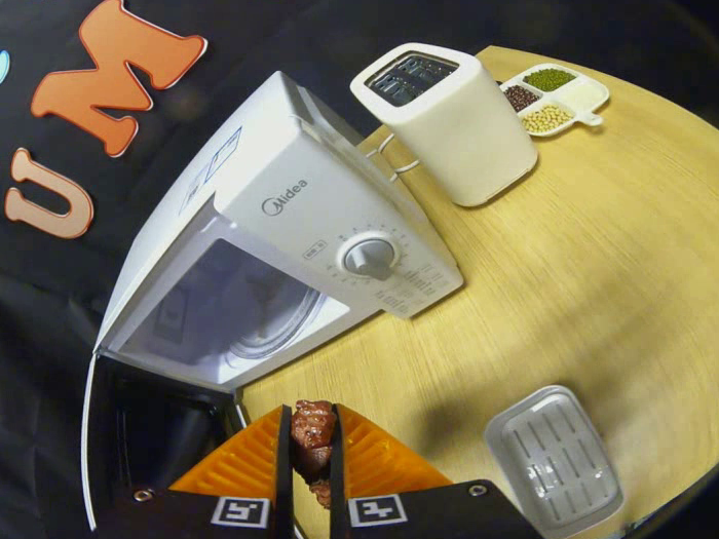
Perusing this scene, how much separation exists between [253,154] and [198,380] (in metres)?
0.403

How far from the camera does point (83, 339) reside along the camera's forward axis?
0.786 metres

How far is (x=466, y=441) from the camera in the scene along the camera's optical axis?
257 mm

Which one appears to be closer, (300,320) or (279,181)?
(279,181)

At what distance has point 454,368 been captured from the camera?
0.299 metres

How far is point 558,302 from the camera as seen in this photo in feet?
0.869

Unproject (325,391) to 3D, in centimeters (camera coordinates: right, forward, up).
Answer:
(-3.7, 37.3, -16.6)

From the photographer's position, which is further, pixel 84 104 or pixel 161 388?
pixel 84 104

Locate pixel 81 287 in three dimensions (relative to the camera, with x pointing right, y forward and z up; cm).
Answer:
(-91.0, 83.6, -7.0)

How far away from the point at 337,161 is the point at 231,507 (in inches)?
7.54

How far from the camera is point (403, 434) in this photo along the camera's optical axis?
29.5cm

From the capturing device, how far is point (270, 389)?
0.426m

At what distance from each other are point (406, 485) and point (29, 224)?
42.60 inches

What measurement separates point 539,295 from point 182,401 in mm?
455

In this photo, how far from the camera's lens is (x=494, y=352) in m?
0.283

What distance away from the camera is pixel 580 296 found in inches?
9.96

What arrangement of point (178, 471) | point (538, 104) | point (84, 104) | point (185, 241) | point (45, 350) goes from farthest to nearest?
point (45, 350) → point (84, 104) → point (538, 104) → point (178, 471) → point (185, 241)

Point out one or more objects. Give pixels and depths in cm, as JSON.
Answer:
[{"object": "pale wooden counter", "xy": [595, 279], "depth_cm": 24.9}, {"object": "white box-shaped microwave", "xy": [297, 228], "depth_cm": 21.6}]
